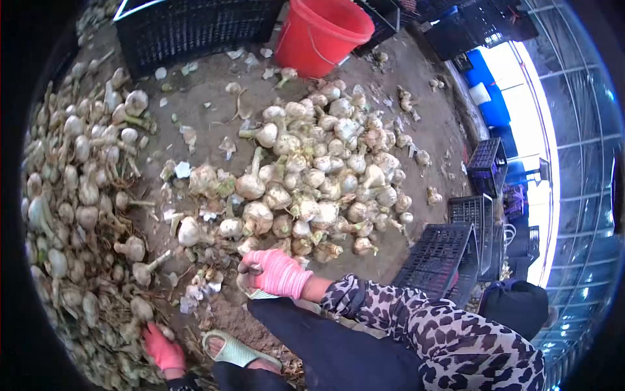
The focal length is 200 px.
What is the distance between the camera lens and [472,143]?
59.28 inches

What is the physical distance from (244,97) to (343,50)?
306 millimetres

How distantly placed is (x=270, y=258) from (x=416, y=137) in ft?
2.86

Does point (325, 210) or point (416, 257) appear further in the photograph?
point (416, 257)

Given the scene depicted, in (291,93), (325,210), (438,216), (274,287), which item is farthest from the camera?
(438,216)

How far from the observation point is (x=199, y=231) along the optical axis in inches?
13.98

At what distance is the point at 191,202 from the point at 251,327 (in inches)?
13.52

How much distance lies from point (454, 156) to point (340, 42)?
1141 mm

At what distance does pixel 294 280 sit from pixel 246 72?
21.24 inches

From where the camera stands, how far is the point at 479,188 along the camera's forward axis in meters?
1.30

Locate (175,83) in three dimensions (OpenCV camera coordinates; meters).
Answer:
(-0.392, -0.287, 0.356)

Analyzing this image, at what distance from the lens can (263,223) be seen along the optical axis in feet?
1.28

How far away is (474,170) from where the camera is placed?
4.053 feet

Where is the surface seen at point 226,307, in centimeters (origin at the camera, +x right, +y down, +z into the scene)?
(-23.4, 27.4, 37.8)

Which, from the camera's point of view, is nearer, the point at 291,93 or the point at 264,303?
the point at 264,303

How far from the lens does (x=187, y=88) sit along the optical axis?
375 millimetres

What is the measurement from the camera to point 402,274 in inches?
26.40

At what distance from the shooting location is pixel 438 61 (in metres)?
1.32

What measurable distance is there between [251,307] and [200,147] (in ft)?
1.17

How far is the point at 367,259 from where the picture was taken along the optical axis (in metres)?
0.63

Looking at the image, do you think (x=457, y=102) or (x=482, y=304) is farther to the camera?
(x=457, y=102)

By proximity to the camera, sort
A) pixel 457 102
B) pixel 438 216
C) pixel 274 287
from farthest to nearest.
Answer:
pixel 457 102, pixel 438 216, pixel 274 287

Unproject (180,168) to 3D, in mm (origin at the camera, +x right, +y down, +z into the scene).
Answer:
(-320, -55, 360)
